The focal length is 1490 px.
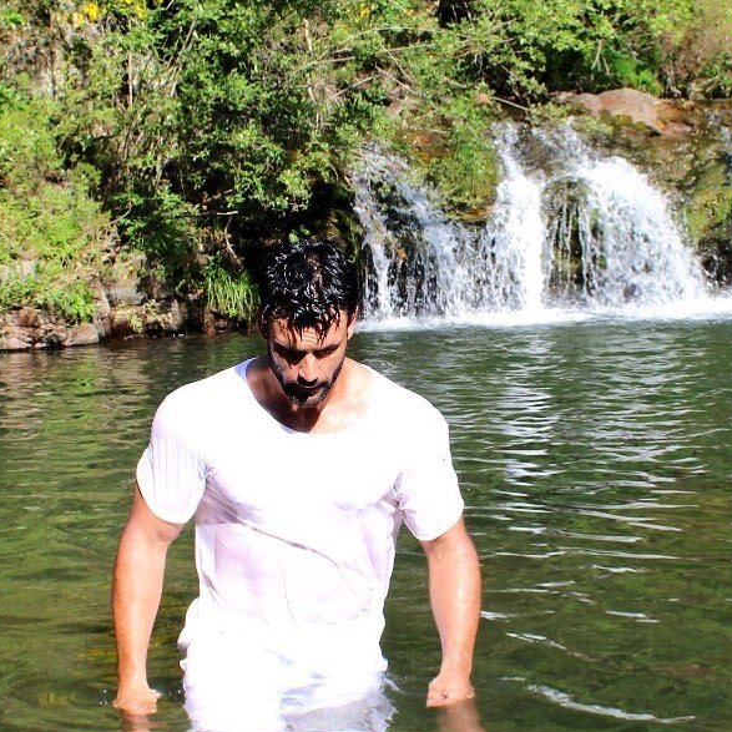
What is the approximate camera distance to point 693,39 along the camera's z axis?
29.7m

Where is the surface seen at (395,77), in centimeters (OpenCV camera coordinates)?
(48, -468, 2431)

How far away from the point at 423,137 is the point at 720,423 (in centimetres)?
1370

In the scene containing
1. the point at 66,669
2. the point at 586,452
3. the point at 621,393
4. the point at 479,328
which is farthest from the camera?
the point at 479,328

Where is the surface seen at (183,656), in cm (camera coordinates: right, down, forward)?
(-61, 97, 495)

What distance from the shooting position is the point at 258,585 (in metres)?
4.56

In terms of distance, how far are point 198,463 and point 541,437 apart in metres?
7.44

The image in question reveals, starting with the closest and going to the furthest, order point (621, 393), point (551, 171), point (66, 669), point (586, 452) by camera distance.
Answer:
point (66, 669)
point (586, 452)
point (621, 393)
point (551, 171)

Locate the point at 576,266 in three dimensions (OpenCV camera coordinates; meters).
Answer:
(3.41, -1.61, 24.33)

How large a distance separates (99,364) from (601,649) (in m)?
12.7

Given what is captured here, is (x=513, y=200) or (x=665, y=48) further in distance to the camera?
(x=665, y=48)

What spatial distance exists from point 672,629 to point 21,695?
2706 millimetres

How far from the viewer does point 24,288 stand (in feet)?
59.7

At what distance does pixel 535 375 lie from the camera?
604 inches

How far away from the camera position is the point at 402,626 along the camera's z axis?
6.40 metres

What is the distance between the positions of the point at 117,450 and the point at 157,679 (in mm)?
5928

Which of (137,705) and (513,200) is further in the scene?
(513,200)

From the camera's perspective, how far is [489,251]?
78.9 feet

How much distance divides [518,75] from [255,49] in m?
5.48

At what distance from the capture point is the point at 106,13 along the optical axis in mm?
22753

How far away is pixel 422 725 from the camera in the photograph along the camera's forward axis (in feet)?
16.2

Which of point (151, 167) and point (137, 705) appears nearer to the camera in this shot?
point (137, 705)

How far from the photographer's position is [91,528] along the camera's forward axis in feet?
28.1
